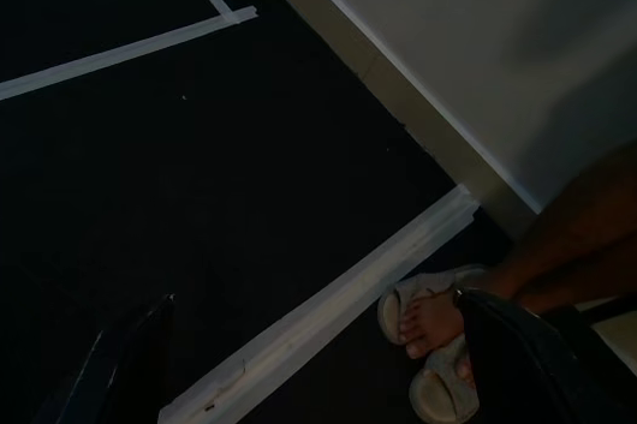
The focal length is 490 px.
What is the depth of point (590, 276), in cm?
69.2
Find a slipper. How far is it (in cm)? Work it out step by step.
Position in the image: (444, 401)
Edges: (409, 391), (461, 379)
Span in pixels = sqrt((461 - 409)^2 + (391 - 379)^2) = 53 px
Actual span ≈ 9.5 cm
Distance from the camera = focal length * actual span / span in pixels = 490 * 9.5 / 53 = 87.8 cm
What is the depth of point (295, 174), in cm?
99.7
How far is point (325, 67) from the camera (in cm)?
117.1
